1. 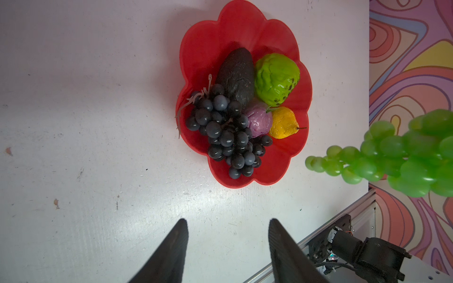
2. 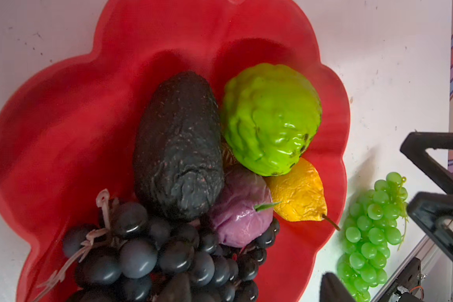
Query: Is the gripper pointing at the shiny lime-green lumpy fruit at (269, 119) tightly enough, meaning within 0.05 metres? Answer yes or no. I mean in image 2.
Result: yes
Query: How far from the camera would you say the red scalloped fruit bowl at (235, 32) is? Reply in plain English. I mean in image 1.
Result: I'd say 0.237 metres.
